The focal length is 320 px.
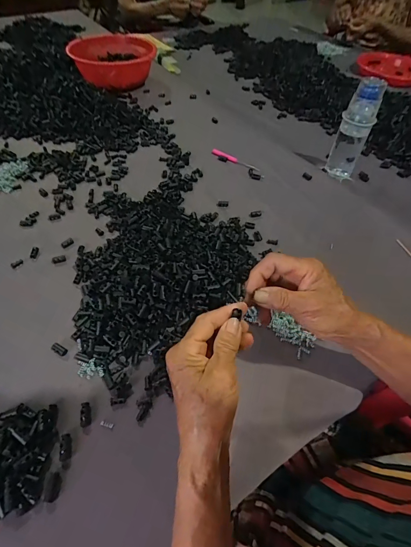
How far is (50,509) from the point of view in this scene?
290 millimetres

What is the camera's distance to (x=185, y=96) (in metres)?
0.882

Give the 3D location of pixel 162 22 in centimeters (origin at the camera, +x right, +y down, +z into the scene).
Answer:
(-17.1, -100.5, 127.4)

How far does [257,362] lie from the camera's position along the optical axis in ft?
1.294

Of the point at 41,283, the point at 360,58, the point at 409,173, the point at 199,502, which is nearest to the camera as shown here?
the point at 199,502

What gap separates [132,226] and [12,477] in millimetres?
356

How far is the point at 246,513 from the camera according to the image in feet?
1.245

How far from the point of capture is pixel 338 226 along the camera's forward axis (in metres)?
0.614

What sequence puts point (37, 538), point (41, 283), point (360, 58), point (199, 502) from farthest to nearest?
point (360, 58) > point (41, 283) > point (37, 538) > point (199, 502)

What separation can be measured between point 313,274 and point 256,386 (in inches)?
6.05

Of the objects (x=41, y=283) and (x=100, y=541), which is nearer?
(x=100, y=541)

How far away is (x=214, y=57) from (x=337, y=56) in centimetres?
50.0

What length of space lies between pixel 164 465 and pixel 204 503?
0.114 m

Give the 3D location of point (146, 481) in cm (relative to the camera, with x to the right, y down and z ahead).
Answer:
(-5.9, 20.7, 31.1)

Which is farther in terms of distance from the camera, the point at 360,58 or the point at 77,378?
the point at 360,58

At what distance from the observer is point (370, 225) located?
0.619 metres

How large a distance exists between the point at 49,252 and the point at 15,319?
0.111 metres

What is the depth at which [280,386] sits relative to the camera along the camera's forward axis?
1.230 feet

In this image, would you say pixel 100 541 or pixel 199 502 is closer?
pixel 199 502

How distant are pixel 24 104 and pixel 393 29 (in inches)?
51.18

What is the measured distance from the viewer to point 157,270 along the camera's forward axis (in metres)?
0.423

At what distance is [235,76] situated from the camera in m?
1.075

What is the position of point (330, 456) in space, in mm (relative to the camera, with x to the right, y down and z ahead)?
(165, 242, 414)
